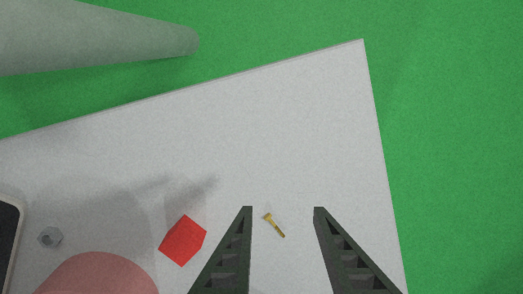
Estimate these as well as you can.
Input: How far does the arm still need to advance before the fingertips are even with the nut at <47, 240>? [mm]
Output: 122 millimetres
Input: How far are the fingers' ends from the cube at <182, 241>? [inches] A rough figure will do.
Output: 6 inches
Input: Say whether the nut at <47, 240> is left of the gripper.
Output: yes
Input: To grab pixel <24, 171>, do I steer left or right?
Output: left
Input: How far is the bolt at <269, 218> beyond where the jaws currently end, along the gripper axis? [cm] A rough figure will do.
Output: 11 centimetres
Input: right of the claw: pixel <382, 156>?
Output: yes
